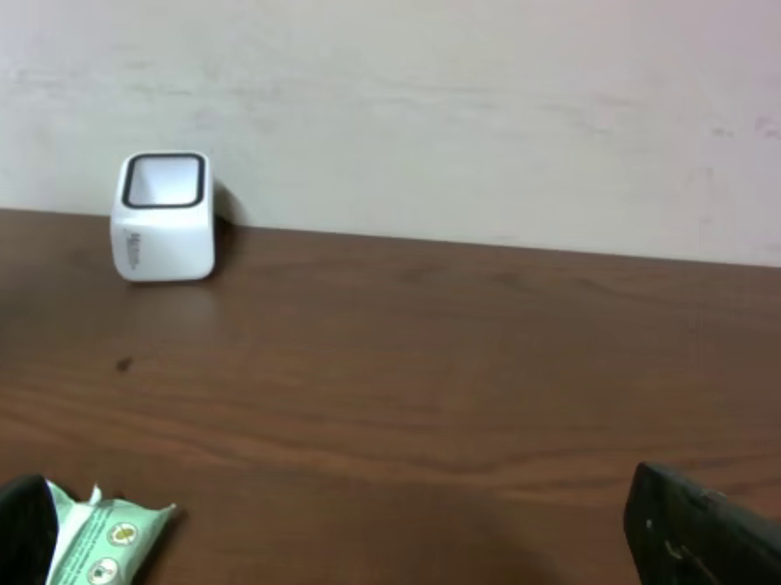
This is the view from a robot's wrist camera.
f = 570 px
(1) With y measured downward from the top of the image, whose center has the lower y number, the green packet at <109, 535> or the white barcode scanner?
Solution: the white barcode scanner
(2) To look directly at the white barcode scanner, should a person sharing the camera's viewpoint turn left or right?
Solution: left
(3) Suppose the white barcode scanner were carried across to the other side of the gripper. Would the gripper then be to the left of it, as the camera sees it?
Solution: yes
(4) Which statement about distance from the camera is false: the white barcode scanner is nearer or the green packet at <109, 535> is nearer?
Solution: the white barcode scanner is nearer
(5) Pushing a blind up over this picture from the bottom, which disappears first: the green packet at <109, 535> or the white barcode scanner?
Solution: the green packet
